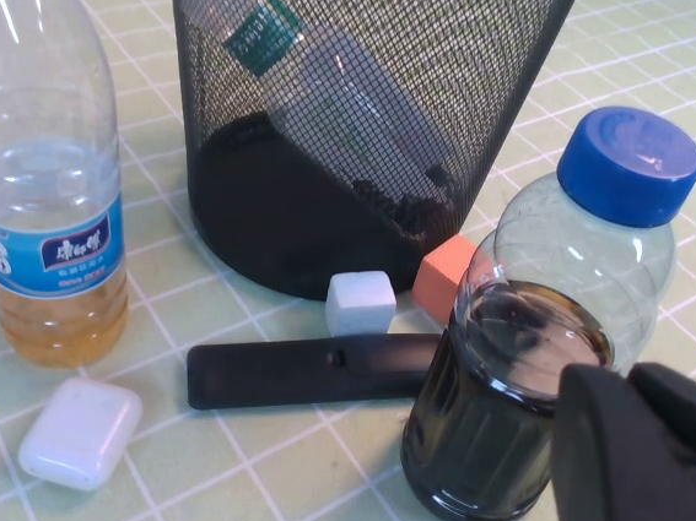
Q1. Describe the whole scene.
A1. A black mesh bin with a clear plastic bottle inside stands on a pale green surface with a white grid. In front of it are a white block, an orange block and a long black object, with a blue-labelled bottle and a white rounded case on the left. A blue-capped bottle of dark liquid is on the right, beside part of a dark gripper.

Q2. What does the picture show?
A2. It shows bottles, small blocks, a white rounded case and a long black object around a black mesh bin on a grid-patterned surface.

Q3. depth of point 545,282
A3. approximately 10.0 in

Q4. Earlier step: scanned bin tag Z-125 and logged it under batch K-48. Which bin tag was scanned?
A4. Z-125

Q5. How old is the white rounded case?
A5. Can't tell from the photo.

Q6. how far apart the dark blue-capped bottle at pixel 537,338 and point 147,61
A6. approximately 17.4 in

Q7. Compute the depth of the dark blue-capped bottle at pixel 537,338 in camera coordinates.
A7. approximately 10.3 in

